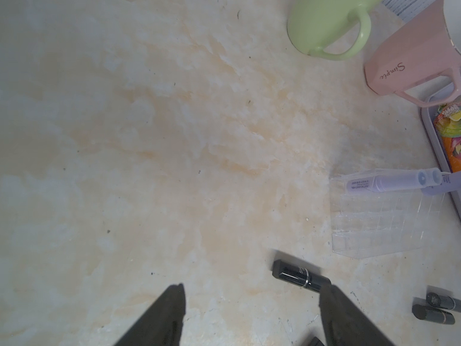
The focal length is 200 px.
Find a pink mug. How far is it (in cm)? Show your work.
Pixel: (435, 44)
Edge pixels: (404, 25), (459, 95)
Size in the image = sqrt((459 - 404)**2 + (95 - 25)**2) = 89 px
Real size ~ 10.7 cm
Distance = focal length * real size / size in the image = 200 * 10.7 / 89 = 24.0 cm
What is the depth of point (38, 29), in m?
0.176
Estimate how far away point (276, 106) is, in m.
0.260
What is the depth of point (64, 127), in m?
0.175
